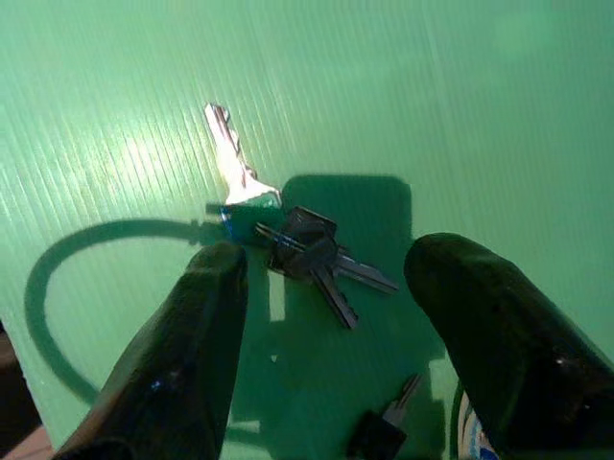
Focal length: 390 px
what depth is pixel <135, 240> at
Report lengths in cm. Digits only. 12.7
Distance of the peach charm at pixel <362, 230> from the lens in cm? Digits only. Peach charm not visible
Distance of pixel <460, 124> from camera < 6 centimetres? No
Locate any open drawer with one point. Not in this picture
